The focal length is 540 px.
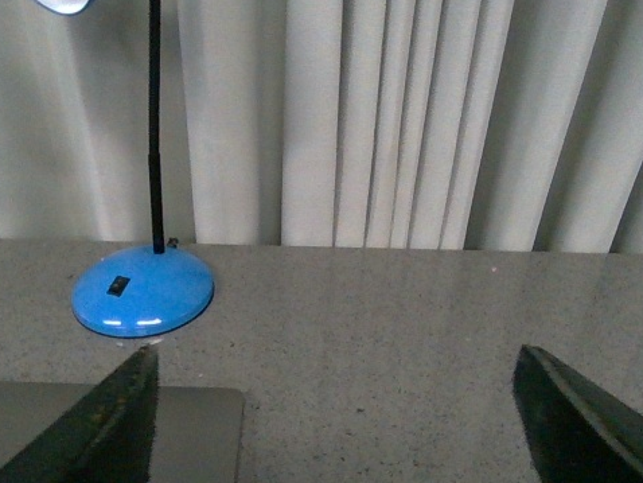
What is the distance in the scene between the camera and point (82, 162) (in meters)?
0.577

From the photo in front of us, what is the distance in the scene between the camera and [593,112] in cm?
58.6

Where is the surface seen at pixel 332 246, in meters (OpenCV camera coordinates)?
(0.013, 0.006, 0.637)

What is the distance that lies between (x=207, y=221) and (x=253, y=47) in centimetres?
20.2

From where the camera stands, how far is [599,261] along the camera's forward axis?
2.104 ft

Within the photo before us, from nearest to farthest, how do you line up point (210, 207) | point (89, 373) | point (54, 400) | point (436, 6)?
point (54, 400) → point (89, 373) → point (436, 6) → point (210, 207)

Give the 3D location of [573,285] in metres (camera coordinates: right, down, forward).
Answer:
(0.271, 0.048, 0.594)

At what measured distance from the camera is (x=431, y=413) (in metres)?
0.424

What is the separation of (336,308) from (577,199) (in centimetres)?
31.6

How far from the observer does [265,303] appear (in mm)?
537

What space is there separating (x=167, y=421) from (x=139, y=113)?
332 millimetres

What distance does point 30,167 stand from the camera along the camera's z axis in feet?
1.978

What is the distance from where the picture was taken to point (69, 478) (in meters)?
0.064

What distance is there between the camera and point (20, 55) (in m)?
0.539

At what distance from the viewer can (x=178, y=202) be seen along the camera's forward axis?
0.623 metres

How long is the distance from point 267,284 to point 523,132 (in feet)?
1.045

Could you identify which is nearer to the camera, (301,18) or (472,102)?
(301,18)

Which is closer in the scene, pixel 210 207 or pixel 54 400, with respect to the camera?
pixel 54 400

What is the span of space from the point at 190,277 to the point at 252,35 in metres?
0.246

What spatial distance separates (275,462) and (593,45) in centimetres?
46.9

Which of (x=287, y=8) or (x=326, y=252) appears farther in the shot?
(x=326, y=252)

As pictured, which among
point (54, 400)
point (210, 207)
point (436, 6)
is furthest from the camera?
point (210, 207)

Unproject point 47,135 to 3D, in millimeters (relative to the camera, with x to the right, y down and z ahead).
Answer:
(-315, -122, 593)
